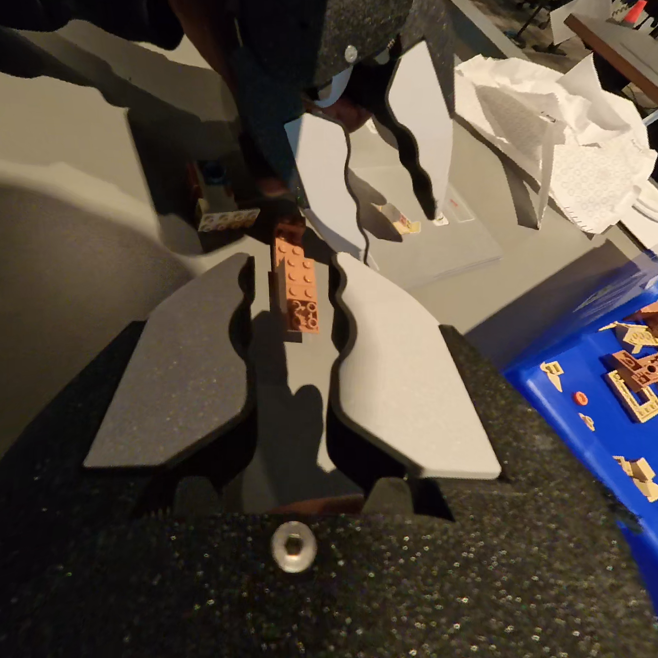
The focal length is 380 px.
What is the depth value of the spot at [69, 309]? Depth: 14.9 centimetres.
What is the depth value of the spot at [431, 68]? Depth: 16.6 centimetres.
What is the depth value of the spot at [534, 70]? Depth: 42.4 centimetres.
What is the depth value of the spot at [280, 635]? Depth: 4.6 centimetres.
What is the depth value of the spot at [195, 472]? Depth: 6.8 centimetres.
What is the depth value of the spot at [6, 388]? Depth: 13.1 centimetres.
